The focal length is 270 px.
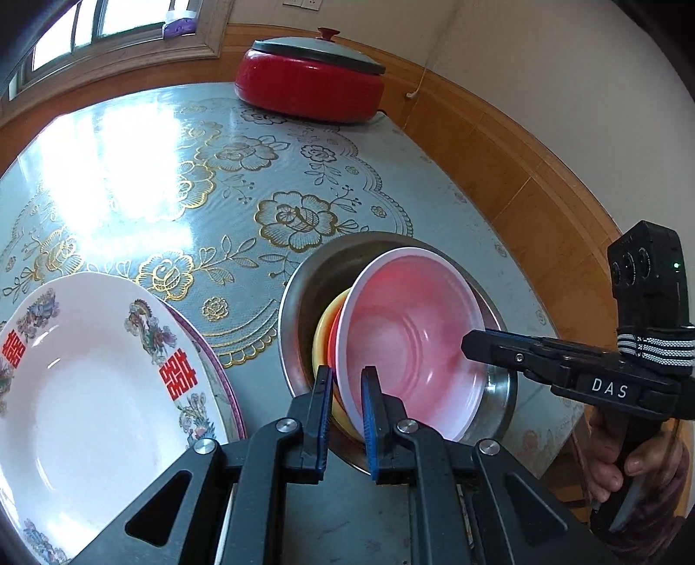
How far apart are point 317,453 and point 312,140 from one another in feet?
1.44

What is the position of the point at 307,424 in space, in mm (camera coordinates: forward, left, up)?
(83, 13, -41)

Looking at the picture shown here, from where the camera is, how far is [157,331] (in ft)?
0.38

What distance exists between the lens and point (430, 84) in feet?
3.62

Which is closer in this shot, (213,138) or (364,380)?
(364,380)

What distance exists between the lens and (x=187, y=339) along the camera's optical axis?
0.380ft

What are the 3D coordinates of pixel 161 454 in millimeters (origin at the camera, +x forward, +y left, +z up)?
(114, 112, -92)

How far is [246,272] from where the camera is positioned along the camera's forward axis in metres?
0.21

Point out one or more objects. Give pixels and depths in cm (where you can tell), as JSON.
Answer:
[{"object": "pink bowl", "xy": [413, 343], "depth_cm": 17.9}, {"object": "white plate", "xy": [87, 391]}]

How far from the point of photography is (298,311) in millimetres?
147

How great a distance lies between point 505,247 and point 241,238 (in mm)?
411

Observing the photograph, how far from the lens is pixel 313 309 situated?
0.511 ft

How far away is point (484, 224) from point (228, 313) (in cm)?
42.5

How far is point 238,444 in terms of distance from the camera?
0.07 metres

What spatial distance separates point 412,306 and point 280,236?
0.468 feet

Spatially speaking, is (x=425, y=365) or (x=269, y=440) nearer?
(x=269, y=440)

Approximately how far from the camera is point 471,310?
16.4cm

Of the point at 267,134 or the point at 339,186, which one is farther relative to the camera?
the point at 267,134
